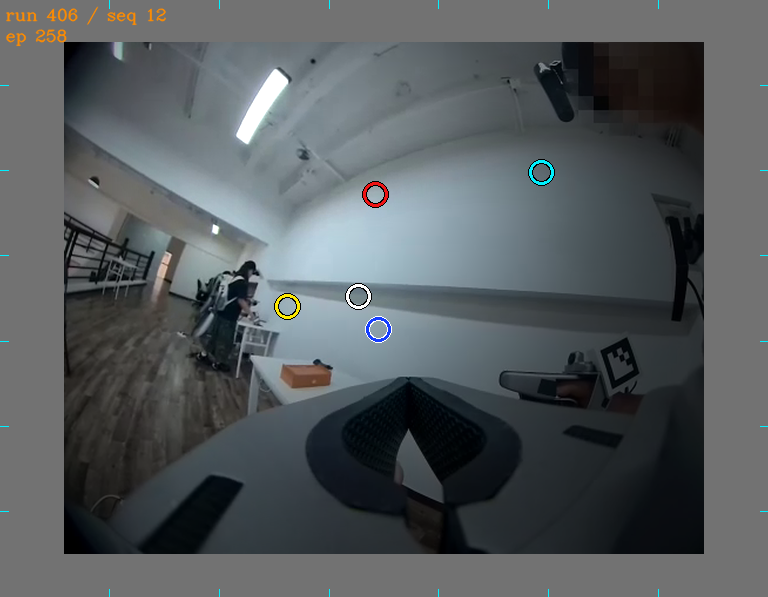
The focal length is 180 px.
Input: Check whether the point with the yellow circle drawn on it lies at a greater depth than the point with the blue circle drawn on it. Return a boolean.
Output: true
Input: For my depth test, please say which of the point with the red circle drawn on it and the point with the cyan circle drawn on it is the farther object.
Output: the point with the red circle drawn on it
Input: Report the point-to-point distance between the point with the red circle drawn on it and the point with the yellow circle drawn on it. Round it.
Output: 1.9 m
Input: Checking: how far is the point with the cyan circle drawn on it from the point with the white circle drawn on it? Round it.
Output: 1.8 m
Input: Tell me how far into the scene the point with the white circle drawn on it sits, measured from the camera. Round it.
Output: 1.7 m
